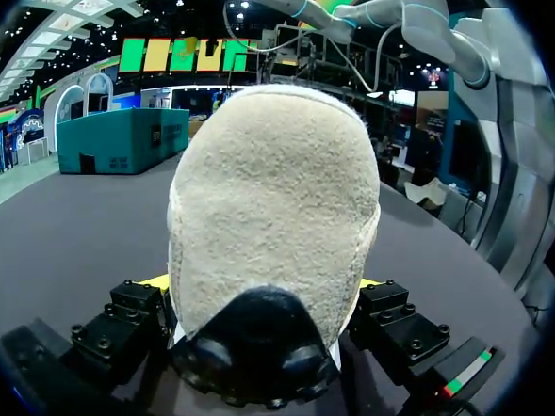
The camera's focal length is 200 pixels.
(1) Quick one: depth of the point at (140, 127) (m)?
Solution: 0.318 meters.
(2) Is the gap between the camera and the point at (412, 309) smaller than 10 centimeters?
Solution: yes
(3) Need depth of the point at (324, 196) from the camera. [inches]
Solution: The point at (324, 196) sits about 2.1 inches away.
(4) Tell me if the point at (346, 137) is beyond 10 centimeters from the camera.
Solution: no
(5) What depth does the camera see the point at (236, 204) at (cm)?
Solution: That's 5.3 centimeters.
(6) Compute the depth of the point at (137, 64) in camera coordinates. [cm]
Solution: It's about 303.3 centimeters away.
